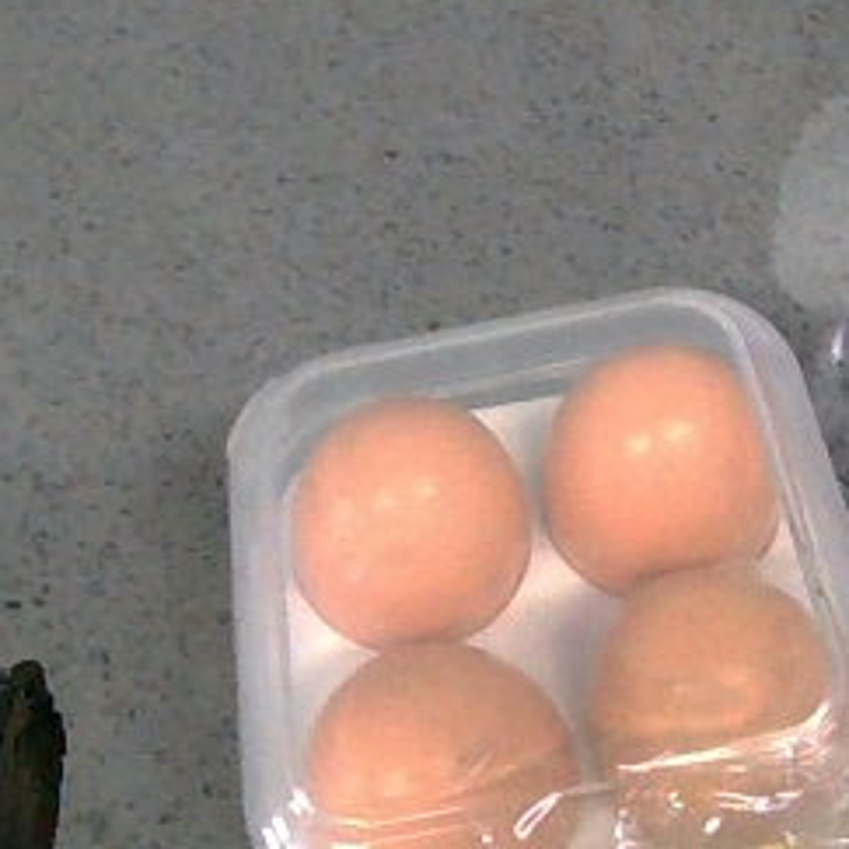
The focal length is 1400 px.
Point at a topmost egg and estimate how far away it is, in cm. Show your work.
Position in the image: (655, 473)
Edge pixels: (622, 355), (680, 568)
Apparent size = √((680 - 622)² + (568 - 355)²) = 221 px
Actual size ≈ 3.6 cm
Depth = focal length × actual size / apparent size = 1400 × 3.6 / 221 = 22.8 cm
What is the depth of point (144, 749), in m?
0.266
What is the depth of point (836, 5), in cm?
36.6
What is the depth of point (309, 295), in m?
0.326
